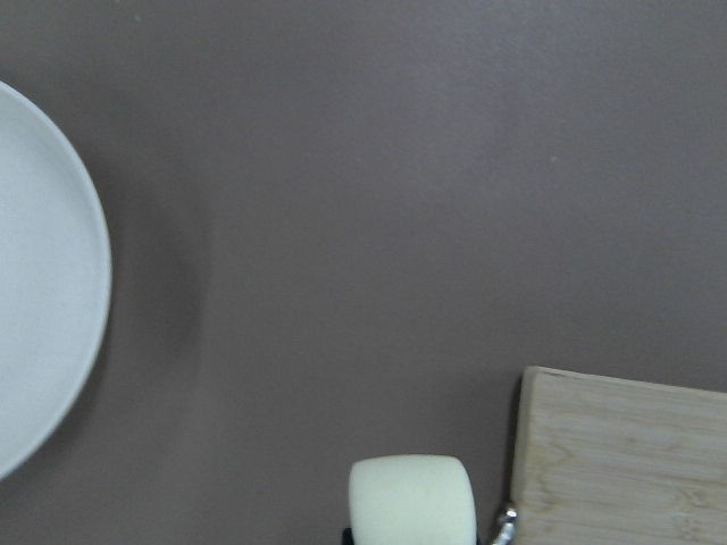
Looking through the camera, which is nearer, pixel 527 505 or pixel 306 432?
pixel 527 505

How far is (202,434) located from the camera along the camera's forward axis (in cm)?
24.8

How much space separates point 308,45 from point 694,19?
0.646 feet

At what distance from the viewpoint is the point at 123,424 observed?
9.77 inches

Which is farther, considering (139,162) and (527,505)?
(139,162)

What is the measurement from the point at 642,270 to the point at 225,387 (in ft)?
0.683

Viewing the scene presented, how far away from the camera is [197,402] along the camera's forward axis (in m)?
0.249

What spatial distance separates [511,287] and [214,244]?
0.146 metres

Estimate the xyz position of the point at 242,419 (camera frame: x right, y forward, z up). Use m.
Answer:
(-0.058, 0.248, -0.070)

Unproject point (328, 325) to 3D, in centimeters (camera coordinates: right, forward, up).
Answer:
(-1.7, 25.3, -2.6)

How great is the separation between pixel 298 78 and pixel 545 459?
0.213m

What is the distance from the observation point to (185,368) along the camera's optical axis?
25.0 centimetres

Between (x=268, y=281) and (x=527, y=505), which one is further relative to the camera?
(x=268, y=281)

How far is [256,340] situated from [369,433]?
0.229 feet

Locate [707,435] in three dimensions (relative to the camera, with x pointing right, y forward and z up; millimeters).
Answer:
(150, 229, -72)

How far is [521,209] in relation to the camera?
258 millimetres

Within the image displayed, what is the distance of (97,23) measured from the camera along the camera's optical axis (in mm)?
266

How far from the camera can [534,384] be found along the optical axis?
230 mm

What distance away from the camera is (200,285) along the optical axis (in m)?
0.254

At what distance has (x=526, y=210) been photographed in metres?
0.258

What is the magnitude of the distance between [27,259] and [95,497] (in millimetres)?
118
